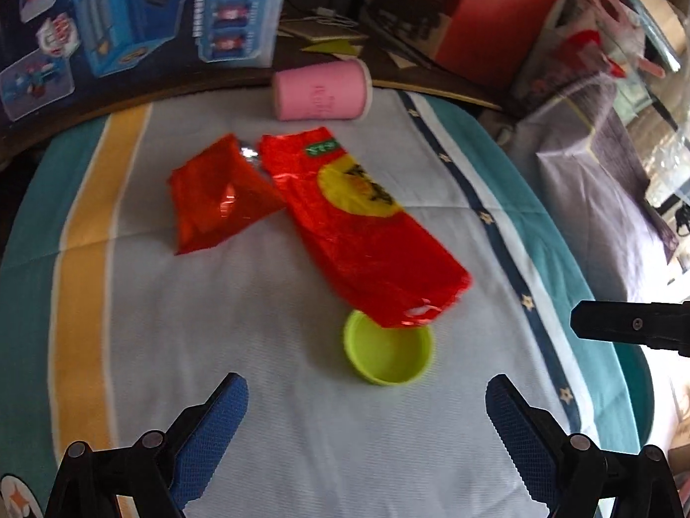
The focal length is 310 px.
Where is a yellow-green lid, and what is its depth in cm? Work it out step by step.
Location: (389, 347)
Edges: (342, 342), (431, 361)
Size in the image = √((431 - 342)² + (361 - 342)²) = 91 px
Actual size ≈ 5.6 cm
Depth = focal length · actual size / size in the image = 310 · 5.6 / 91 = 19.1 cm
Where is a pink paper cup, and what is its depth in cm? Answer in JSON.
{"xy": [322, 94], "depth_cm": 23.8}
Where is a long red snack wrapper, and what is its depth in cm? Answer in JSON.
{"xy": [369, 231], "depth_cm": 21.6}
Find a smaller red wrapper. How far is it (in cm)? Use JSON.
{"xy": [215, 196], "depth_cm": 16.3}
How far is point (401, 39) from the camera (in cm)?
41.9
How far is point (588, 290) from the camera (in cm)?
28.4
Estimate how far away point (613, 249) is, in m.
0.394
